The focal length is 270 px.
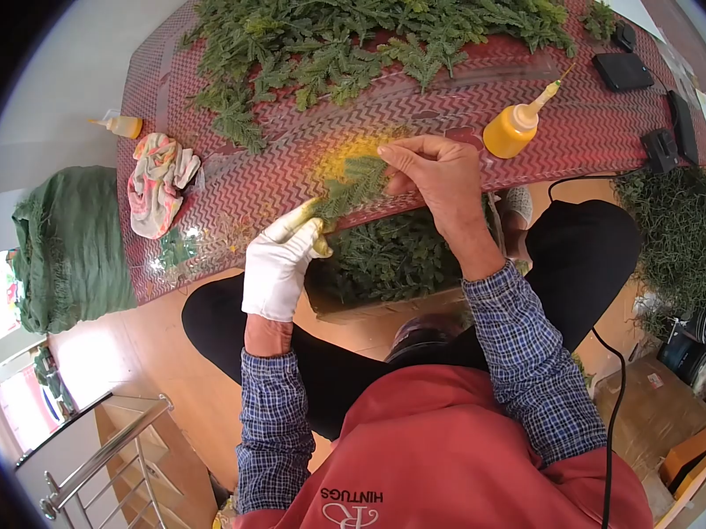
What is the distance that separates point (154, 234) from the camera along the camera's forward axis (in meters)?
0.489

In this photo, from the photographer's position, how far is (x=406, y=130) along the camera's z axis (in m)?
0.335

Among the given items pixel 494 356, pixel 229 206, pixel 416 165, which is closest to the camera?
pixel 416 165

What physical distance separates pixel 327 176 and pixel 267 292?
19.4 centimetres

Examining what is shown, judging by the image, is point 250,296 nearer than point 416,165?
No

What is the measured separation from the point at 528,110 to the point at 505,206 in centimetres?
49.2

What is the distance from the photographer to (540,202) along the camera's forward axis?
1.996 ft

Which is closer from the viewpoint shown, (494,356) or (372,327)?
(494,356)

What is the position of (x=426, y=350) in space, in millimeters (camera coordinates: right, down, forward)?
(145, 172, 507)

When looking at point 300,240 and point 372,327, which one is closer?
point 300,240

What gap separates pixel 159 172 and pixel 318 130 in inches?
12.85

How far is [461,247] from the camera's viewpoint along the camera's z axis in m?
0.234

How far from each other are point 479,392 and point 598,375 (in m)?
0.911

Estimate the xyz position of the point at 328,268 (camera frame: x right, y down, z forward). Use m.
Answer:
(-0.055, 0.009, 0.601)

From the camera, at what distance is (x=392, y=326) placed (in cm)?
79.5

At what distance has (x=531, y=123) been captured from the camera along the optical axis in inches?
8.16

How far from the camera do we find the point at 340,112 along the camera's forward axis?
35.5cm

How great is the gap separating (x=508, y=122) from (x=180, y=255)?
1.934ft

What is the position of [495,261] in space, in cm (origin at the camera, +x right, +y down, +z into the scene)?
(13.2, -0.4, 22.8)

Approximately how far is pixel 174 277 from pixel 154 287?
11.1 cm

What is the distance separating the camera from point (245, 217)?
0.417 m

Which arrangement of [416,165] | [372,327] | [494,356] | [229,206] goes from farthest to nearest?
[372,327], [229,206], [494,356], [416,165]

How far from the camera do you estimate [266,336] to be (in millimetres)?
279
